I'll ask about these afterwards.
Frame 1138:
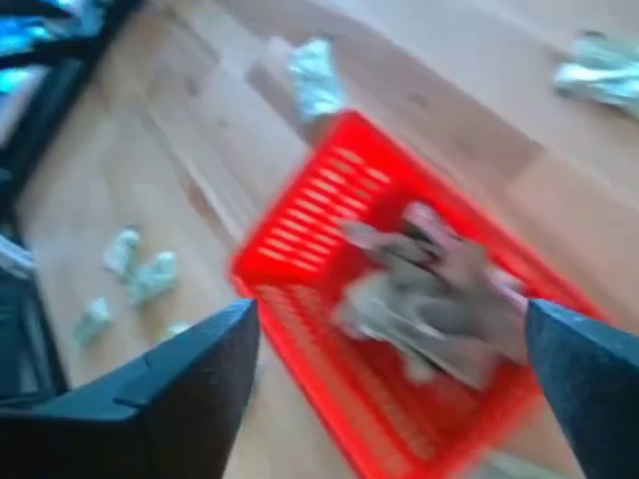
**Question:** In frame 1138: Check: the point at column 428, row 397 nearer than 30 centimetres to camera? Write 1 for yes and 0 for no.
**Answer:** 1

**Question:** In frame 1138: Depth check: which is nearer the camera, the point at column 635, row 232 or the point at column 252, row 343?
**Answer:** the point at column 252, row 343

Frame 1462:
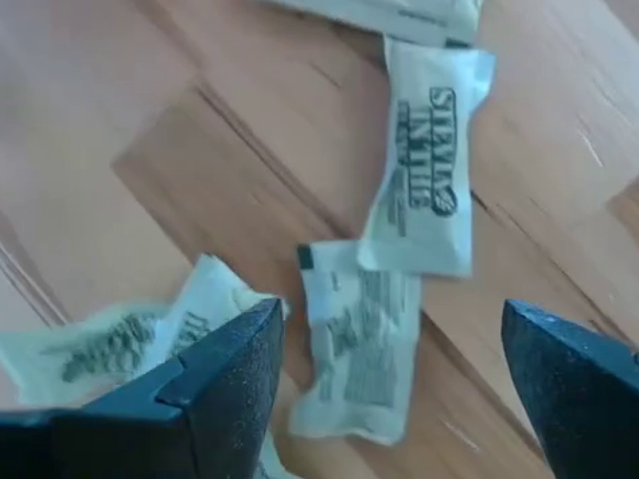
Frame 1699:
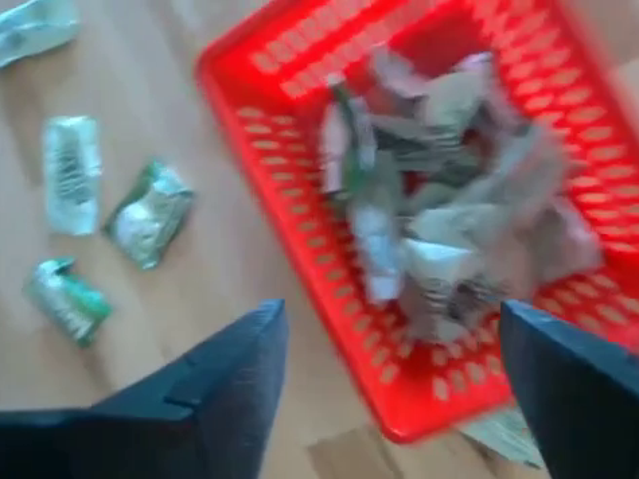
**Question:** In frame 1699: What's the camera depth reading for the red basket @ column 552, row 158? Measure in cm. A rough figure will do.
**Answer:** 15 centimetres

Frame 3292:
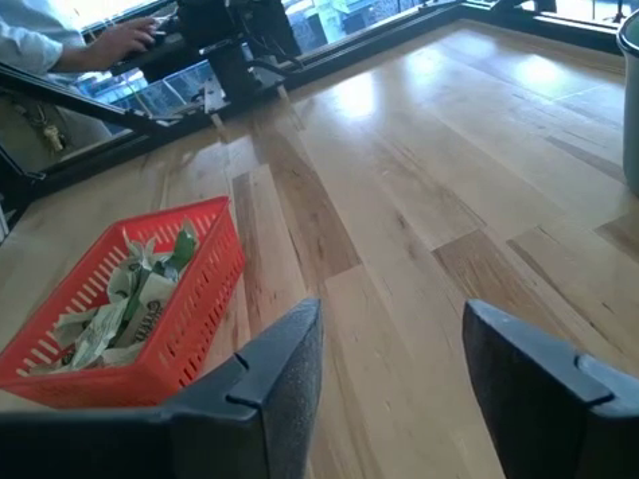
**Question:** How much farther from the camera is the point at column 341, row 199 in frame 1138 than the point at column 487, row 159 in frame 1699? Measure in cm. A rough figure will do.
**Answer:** 8 centimetres

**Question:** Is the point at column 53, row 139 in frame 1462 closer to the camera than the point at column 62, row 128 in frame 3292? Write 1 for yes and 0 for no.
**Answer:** 1

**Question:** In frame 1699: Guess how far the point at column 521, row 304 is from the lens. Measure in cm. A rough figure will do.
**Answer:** 10 centimetres

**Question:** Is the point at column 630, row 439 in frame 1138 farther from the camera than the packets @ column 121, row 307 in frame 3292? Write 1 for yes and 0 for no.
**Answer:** 0

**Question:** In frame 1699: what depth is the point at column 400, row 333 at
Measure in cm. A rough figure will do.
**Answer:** 18 centimetres

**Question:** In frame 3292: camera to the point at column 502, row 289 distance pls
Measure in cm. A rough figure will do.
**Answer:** 25 centimetres

